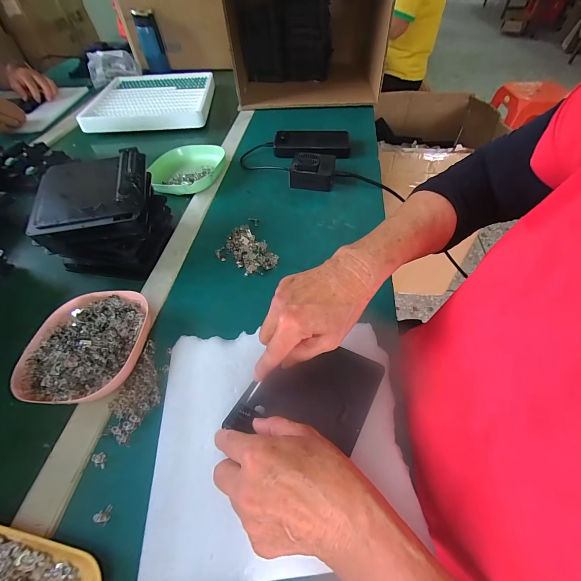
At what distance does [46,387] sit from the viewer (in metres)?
0.297

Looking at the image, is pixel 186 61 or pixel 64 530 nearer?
pixel 64 530

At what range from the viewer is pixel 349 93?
865mm

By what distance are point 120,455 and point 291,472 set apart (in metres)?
0.186

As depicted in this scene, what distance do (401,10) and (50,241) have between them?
1.398 metres

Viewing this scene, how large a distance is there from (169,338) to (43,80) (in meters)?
0.860

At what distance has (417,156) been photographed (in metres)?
0.844

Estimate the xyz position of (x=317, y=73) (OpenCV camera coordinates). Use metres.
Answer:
(0.082, -0.672, 0.909)

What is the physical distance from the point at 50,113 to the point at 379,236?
89.9 centimetres

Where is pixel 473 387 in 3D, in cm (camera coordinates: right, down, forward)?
(14.1, 7.4, 22.6)

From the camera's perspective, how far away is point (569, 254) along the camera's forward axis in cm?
19.0

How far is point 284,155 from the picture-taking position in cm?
59.9

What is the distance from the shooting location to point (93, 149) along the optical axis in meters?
0.689

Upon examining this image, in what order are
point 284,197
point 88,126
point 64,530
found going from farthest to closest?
point 88,126 → point 284,197 → point 64,530

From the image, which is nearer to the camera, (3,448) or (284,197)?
(3,448)

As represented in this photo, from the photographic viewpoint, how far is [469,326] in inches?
9.44

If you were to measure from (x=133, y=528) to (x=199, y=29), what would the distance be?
1131 mm

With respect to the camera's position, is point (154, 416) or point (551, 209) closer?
point (551, 209)

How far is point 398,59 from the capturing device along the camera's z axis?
1217 millimetres

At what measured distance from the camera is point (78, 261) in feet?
1.359

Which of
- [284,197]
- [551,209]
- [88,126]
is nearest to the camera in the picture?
[551,209]

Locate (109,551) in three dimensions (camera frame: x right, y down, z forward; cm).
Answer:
(-14.5, 20.9, 23.5)

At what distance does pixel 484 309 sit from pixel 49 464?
0.411 m
